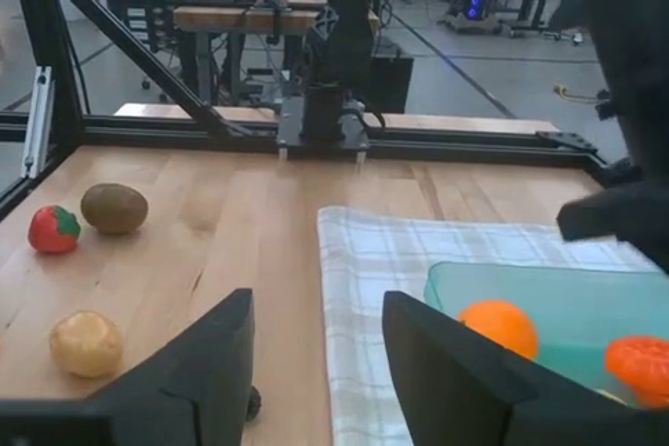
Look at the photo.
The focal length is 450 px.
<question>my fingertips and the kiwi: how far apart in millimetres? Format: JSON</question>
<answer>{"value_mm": 370}</answer>
